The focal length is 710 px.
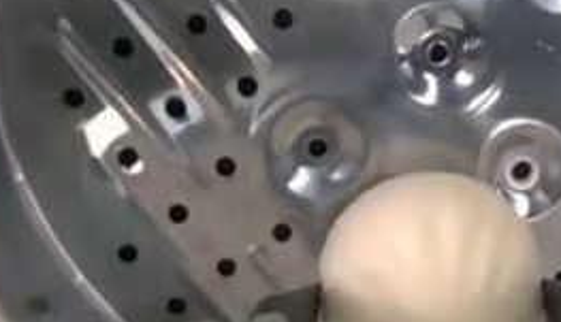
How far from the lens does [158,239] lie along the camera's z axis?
0.828ft

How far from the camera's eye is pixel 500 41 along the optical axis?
22.9 cm

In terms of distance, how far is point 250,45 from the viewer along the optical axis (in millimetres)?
234

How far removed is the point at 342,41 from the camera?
0.761 ft

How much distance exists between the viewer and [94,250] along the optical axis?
9.94 inches

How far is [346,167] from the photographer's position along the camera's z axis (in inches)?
9.55

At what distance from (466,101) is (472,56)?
0.01 metres

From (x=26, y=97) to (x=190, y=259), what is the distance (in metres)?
0.07

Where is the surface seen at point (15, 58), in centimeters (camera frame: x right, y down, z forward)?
(-8.0, -3.2, 23.6)

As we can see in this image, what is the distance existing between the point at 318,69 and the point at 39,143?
0.303 ft

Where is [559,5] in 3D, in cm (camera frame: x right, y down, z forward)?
(9.4, -5.3, 22.5)

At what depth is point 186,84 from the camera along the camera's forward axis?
0.782ft

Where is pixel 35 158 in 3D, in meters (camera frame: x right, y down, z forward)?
(-0.077, -0.001, 0.243)

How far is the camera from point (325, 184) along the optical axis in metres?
0.24

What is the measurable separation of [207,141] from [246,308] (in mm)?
61

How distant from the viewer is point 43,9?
0.23 meters

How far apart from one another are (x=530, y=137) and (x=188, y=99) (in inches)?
4.60
